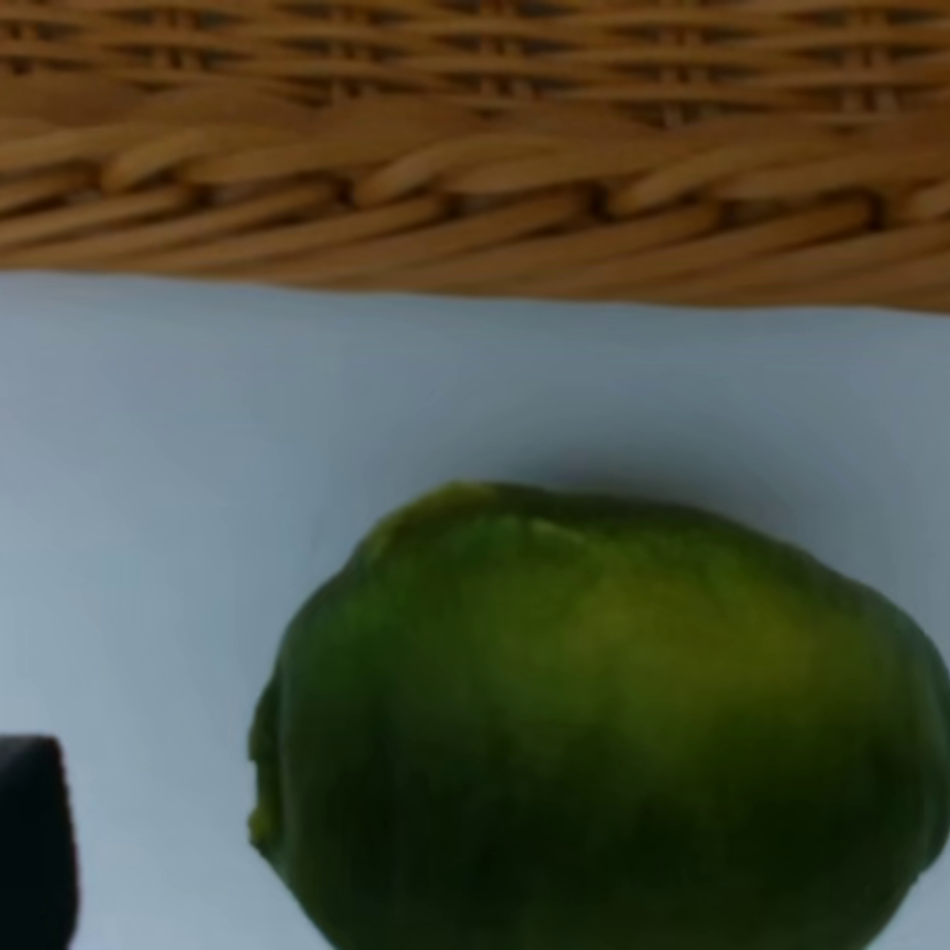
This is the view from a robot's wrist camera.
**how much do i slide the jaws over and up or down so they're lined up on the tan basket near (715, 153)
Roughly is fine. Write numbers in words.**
two centimetres to the right / six centimetres up

